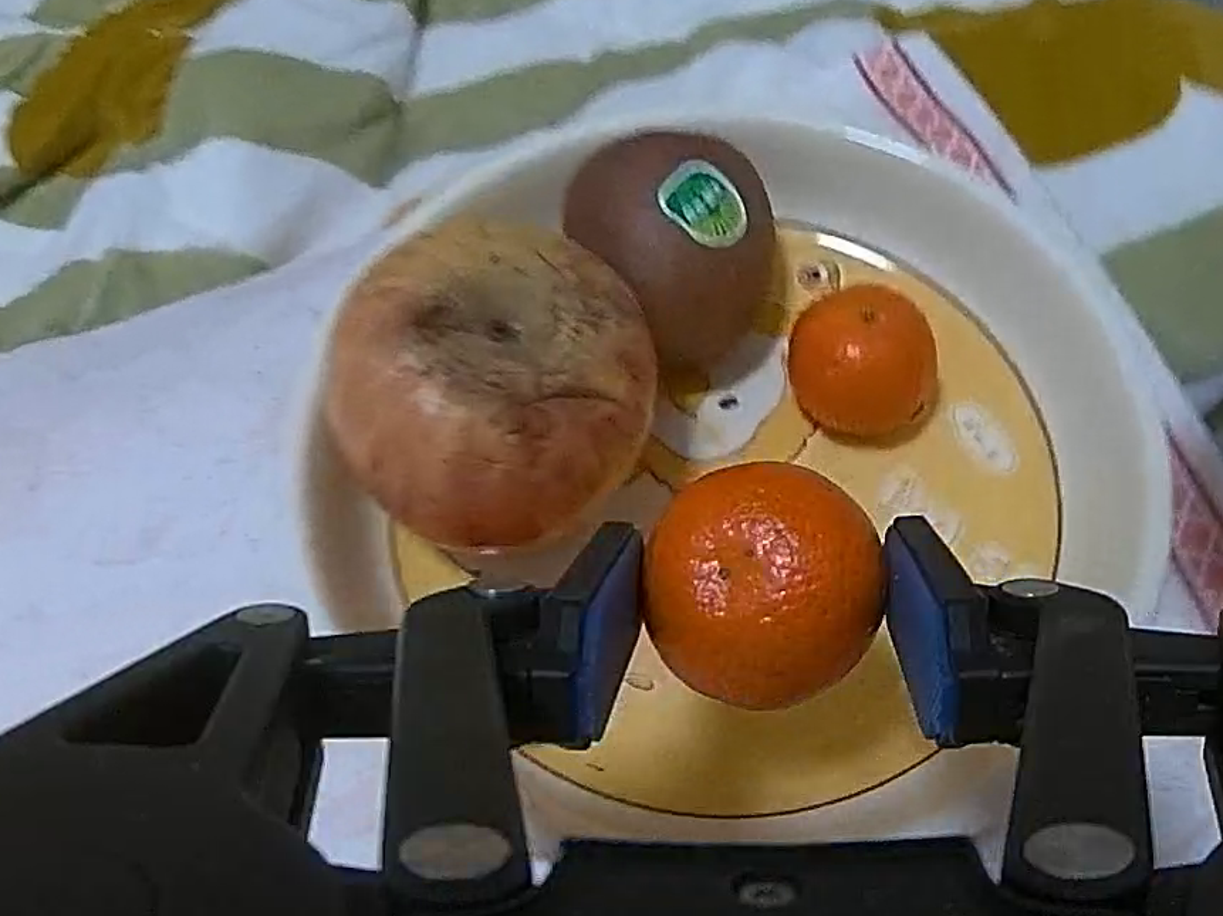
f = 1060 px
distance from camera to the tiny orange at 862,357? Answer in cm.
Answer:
Its depth is about 24.6 centimeters.
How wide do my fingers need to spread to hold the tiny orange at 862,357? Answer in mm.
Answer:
Probably around 36 millimeters.
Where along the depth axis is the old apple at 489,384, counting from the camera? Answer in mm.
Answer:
Around 195 millimeters.
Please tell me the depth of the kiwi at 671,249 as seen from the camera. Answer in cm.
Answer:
Maybe 24.4 centimeters.
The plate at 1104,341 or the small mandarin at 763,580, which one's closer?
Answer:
The small mandarin is nearer the lens.
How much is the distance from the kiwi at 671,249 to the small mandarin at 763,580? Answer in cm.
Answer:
It's about 11.8 centimeters.
